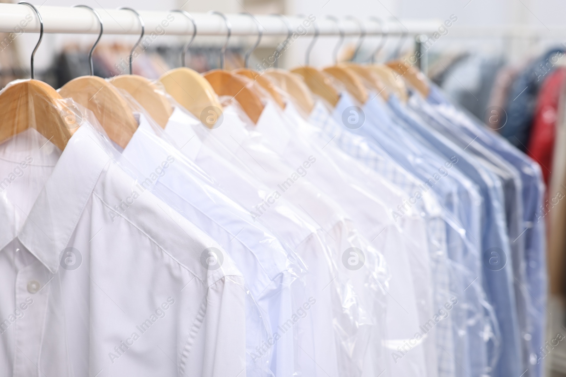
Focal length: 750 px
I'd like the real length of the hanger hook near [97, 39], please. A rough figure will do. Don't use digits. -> Seven centimetres.
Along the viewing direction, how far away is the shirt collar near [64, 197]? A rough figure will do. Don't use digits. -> Sixty-five centimetres.
